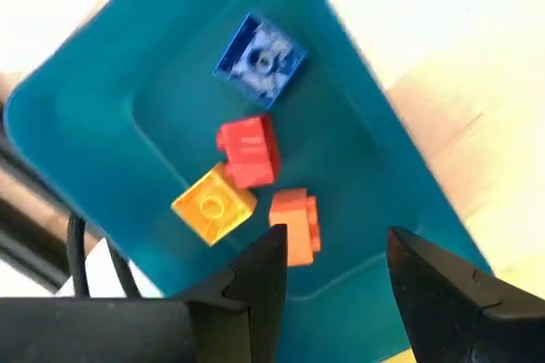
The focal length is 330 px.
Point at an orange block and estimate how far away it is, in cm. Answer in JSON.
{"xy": [293, 210], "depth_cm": 17.0}
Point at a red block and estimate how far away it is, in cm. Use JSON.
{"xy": [246, 140], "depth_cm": 15.6}
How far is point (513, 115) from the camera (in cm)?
18.5
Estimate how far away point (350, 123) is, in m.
0.18
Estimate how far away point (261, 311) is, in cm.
6.9
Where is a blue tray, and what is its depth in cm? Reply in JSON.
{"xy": [120, 109], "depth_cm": 17.8}
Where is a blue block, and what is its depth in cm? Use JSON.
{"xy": [259, 62], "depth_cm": 15.7}
